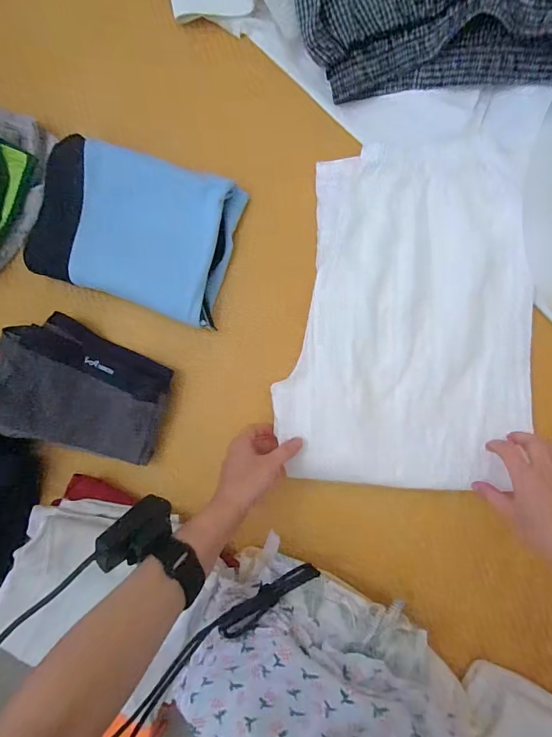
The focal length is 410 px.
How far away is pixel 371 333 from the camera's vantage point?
19.64 inches

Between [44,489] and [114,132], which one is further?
[44,489]

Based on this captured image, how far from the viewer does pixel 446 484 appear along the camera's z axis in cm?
47.5

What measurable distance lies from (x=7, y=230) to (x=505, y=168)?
628 millimetres

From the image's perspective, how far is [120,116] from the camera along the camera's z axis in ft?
1.68

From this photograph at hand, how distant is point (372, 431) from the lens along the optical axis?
1.611 ft

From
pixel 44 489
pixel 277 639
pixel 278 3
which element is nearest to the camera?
pixel 277 639

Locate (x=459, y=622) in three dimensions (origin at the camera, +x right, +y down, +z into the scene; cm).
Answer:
(22.5, 31.1, 50.7)

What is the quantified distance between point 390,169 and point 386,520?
17.21 inches

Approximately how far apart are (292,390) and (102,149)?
37.9 cm

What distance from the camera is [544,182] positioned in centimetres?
45.6

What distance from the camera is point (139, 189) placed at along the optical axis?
0.52m

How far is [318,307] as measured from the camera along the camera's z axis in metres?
0.50

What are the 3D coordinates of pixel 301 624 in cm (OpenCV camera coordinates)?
(2.7, 27.5, 44.6)

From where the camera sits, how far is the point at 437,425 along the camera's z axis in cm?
49.2

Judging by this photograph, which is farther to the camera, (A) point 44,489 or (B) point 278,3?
(A) point 44,489

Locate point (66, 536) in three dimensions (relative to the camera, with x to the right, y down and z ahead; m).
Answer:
(-0.243, 0.194, 0.479)

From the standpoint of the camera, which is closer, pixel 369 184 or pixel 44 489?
pixel 369 184

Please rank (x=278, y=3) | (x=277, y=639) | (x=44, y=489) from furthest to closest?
(x=44, y=489), (x=278, y=3), (x=277, y=639)

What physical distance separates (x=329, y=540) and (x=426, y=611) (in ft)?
0.47

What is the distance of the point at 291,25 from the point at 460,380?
467 mm

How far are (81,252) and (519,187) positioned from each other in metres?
0.52

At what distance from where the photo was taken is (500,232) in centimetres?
47.1
